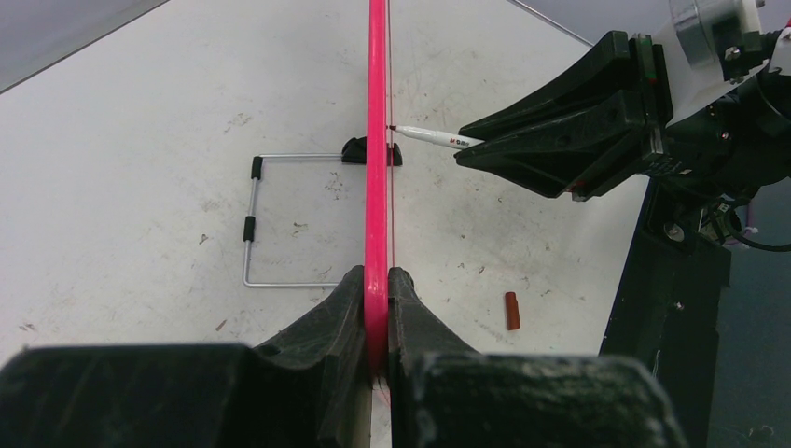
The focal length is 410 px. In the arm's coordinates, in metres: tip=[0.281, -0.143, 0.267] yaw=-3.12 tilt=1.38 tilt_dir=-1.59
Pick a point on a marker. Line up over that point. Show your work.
Marker: at (437, 137)
Where the gripper would land: (329, 375)
Gap right in the image ~ 0.052 m
Gap up in the image ~ 0.138 m
Image right, in the arm's axes = (cos(yaw), sin(yaw)) = (cos(-3.12), sin(-3.12)) = (-1.000, -0.022)
Image up, in the arm's axes = (-sin(yaw), cos(yaw)) = (0.022, -1.000)
Move = gap right * image right + gap up * image up = 0.052 * (-1.000, -0.022) + 0.138 * (0.022, -1.000) = (-0.049, -0.139) m
Target = tip + move = (0.281, -0.143) + (-0.049, -0.139) = (0.232, -0.282) m
Distance to move = sqrt((-0.049)**2 + (-0.139)**2) = 0.147 m
Lined up before the move (within 0.02 m)? 0.147 >= 0.02, so no
